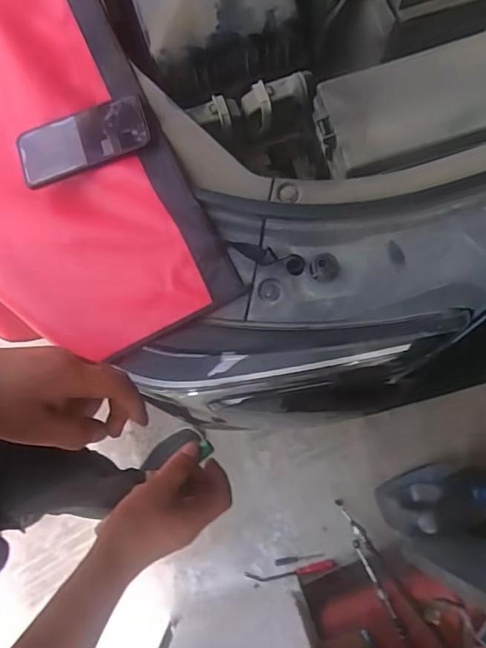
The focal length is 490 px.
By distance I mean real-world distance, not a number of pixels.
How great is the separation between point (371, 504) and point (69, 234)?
3.173ft

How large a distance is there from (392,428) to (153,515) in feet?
3.036

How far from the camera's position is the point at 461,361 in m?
0.687

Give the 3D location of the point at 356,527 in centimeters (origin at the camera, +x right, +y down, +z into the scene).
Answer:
(27.7, 49.5, 120.6)

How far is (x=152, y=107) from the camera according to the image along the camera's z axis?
0.640 metres

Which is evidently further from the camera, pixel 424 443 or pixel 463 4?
pixel 424 443

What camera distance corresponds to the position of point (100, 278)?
2.019 feet

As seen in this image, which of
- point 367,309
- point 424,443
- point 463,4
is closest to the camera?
point 367,309

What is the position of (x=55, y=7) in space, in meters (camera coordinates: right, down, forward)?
(-0.254, -0.428, 0.670)

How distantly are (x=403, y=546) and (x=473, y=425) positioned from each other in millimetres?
346

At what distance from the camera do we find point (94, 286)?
2.032ft

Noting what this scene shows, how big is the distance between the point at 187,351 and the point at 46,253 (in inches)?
9.06

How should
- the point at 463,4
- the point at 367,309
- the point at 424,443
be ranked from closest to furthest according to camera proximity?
the point at 367,309 → the point at 463,4 → the point at 424,443

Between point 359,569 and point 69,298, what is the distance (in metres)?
0.948

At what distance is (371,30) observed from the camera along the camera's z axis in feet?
2.192

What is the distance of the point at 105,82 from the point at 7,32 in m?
0.189

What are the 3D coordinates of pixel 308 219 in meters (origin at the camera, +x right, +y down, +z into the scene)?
(0.075, -0.120, 0.570)

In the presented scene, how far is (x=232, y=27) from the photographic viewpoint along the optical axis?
2.228ft

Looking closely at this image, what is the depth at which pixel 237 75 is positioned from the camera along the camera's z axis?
0.720 meters

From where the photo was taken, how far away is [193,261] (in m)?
0.593

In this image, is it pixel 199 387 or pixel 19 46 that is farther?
pixel 19 46

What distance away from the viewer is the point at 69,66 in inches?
25.64

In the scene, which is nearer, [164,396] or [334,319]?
[334,319]
